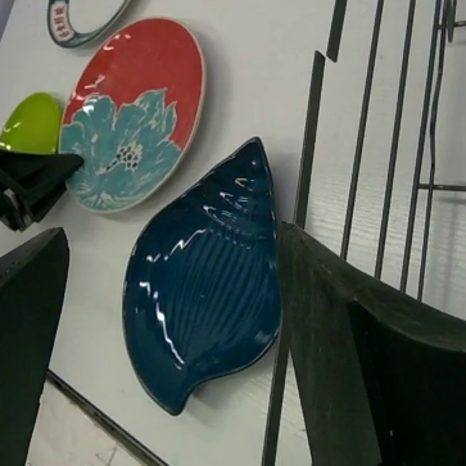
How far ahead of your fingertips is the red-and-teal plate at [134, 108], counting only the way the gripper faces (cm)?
31.7 cm.

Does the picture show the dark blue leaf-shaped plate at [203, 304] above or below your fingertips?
The dark blue leaf-shaped plate at [203, 304] appears below the fingertips in the picture.

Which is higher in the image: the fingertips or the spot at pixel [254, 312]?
In the image, the fingertips appear higher than the spot at pixel [254, 312].

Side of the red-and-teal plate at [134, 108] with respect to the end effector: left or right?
I'm going with left.

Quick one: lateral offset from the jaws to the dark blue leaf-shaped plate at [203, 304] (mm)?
16 mm right to line up with the dark blue leaf-shaped plate at [203, 304].

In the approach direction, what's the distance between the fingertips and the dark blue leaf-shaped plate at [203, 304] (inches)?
Around 3.7 in forward.

